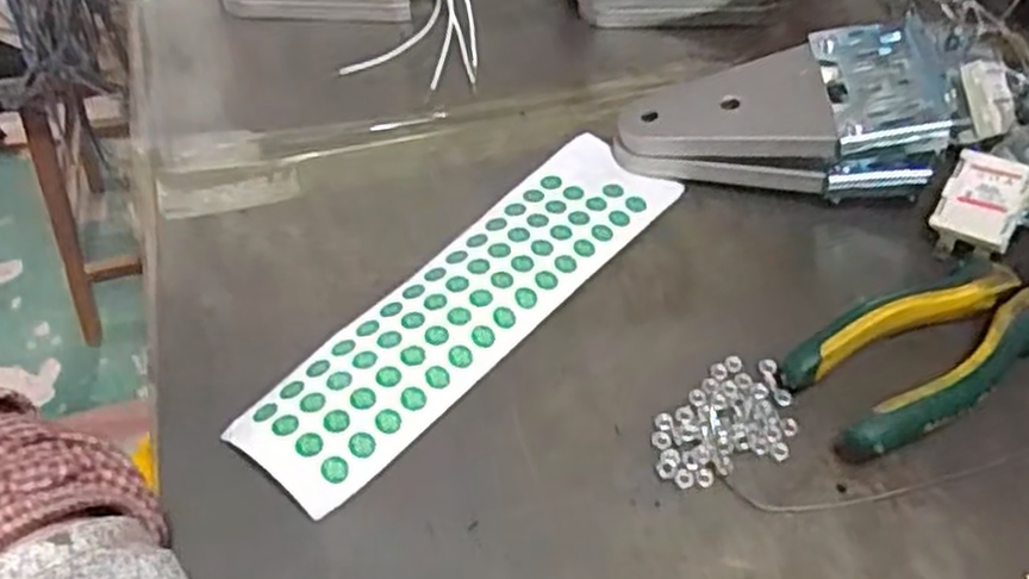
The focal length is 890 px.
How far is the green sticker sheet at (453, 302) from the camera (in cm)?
36.6
